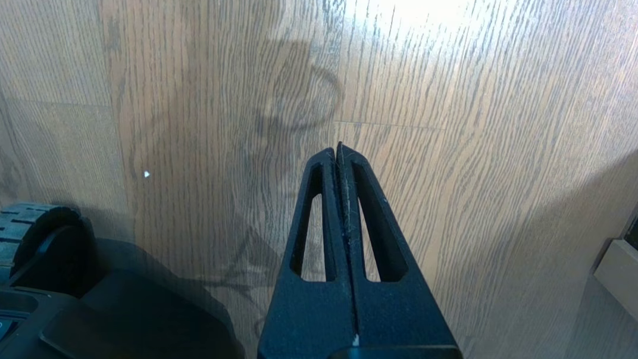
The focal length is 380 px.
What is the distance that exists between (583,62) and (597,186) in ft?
0.502

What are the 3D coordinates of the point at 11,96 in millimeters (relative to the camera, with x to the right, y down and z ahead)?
(-358, -96, 425)

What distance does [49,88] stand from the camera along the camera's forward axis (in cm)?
42.0

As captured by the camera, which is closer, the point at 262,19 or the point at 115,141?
the point at 262,19

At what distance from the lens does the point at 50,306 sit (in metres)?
0.319

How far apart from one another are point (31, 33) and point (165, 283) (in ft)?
1.149

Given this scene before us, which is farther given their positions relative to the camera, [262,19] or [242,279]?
[242,279]

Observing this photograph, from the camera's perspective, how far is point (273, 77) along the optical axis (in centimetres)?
41.2

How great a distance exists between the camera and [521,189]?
1.521 feet

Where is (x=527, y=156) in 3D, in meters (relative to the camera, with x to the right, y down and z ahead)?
(0.238, -0.027, 0.446)

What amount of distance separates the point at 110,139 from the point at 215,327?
0.278 m

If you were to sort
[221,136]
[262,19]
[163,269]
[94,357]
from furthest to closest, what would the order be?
1. [163,269]
2. [221,136]
3. [262,19]
4. [94,357]

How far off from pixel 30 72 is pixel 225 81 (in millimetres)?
223

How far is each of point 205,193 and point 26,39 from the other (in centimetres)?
25.5

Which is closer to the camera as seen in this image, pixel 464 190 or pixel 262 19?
pixel 262 19

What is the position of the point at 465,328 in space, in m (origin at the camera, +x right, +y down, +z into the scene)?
(0.210, 0.214, 0.562)

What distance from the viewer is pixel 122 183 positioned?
0.472 metres

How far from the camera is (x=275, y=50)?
1.312ft

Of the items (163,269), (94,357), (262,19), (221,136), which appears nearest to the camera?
(94,357)

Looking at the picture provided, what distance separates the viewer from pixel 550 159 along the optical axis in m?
0.446

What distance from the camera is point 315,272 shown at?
1.710ft

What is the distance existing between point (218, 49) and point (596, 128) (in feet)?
1.378

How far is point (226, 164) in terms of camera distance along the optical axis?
0.458 meters
